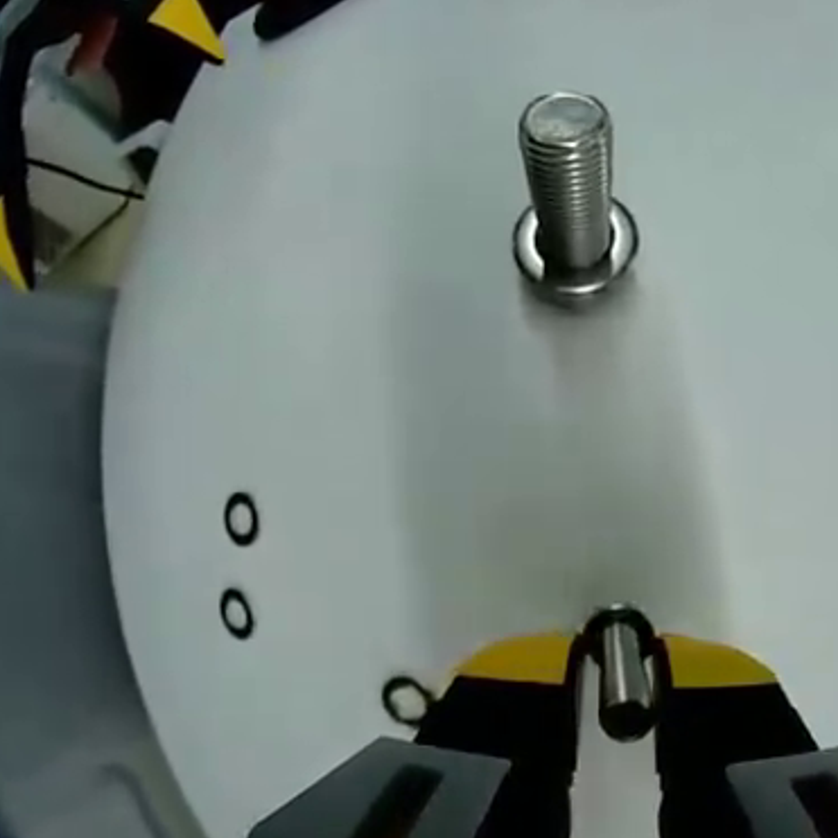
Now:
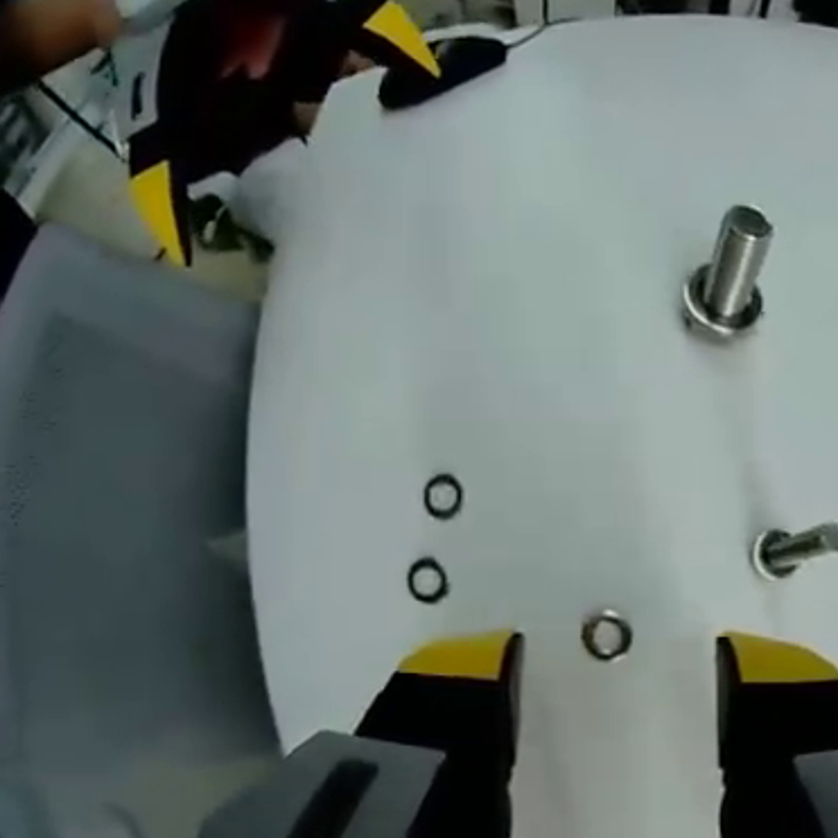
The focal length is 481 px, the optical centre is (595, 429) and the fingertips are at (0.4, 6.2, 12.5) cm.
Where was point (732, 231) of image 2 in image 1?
[535, 149]
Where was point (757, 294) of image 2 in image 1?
[617, 234]
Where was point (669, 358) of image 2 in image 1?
[504, 335]
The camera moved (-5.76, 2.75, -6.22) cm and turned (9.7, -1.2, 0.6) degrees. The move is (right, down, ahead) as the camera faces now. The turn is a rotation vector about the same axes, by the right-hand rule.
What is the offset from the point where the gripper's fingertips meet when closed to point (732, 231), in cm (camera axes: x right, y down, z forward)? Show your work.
In image 1: (535, 149)
Lens distortion: too large to triangulate
Depth by eye ≈ 15.3 cm
Right of the camera ≈ 4.8 cm
Down from the camera ≈ -6.9 cm
Offset = (right, down, depth) − fingertips = (4.8, -6.9, 15.3) − (0.4, 6.2, 12.5) = (4.4, -13.1, 2.8) cm
Between the fingers? no
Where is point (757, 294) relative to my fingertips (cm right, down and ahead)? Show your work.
In image 1: (617, 234)
Lens distortion: too large to triangulate
Depth by eye ≈ 19.7 cm
Right of the camera ≈ 7.1 cm
Down from the camera ≈ -5.9 cm
Offset = (right, down, depth) − fingertips = (7.1, -5.9, 19.7) − (0.4, 6.2, 12.5) = (6.7, -12.1, 7.2) cm
Between the fingers? no
